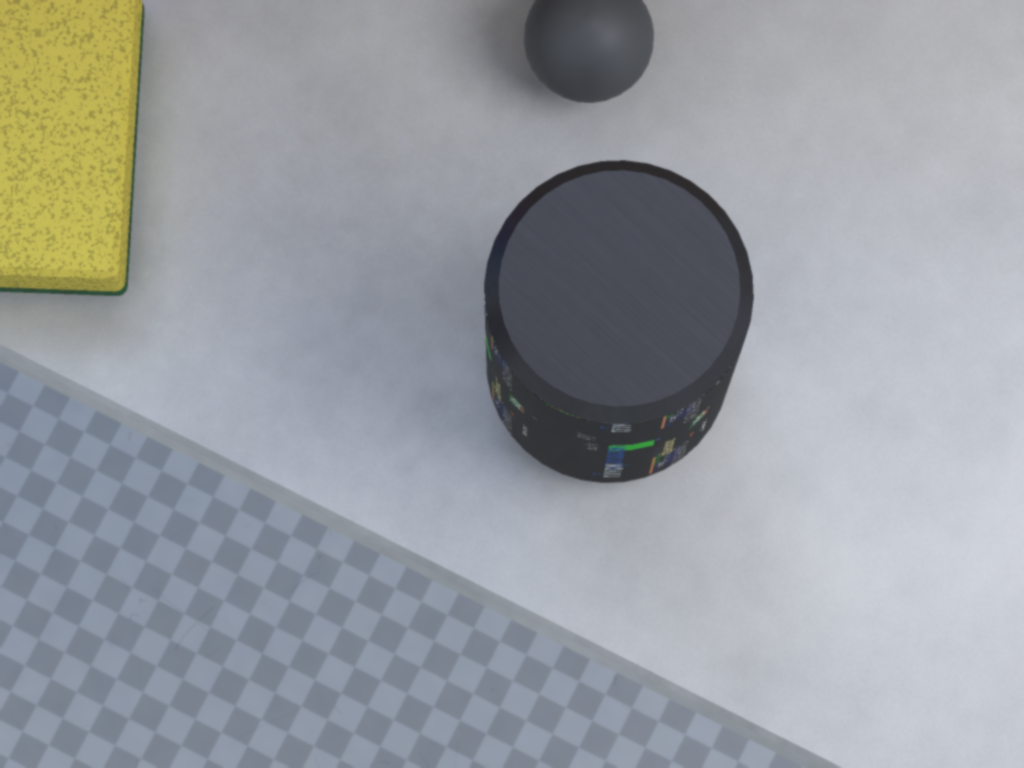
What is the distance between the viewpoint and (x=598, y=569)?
1.002 metres

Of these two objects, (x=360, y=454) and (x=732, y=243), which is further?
(x=360, y=454)

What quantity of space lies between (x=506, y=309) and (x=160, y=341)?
0.153 metres

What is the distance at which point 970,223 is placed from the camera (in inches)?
40.26

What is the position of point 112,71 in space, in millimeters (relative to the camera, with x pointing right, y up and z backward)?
(-121, 94, -1003)

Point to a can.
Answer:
(614, 319)

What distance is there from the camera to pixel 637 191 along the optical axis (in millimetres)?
911

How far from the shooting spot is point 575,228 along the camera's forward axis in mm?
909

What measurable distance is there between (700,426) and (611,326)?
0.241ft

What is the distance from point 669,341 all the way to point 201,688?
813 millimetres

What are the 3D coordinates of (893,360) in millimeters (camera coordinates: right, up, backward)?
(117, 7, -1014)

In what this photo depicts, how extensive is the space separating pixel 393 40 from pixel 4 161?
0.128m

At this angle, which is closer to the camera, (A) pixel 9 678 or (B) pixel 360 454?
(B) pixel 360 454

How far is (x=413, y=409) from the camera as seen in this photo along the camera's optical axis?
1011 mm

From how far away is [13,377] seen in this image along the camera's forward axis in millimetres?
1703

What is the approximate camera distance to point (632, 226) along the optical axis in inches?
35.79

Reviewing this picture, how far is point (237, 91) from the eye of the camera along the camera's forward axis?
3.380ft

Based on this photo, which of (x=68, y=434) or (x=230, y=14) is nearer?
(x=230, y=14)
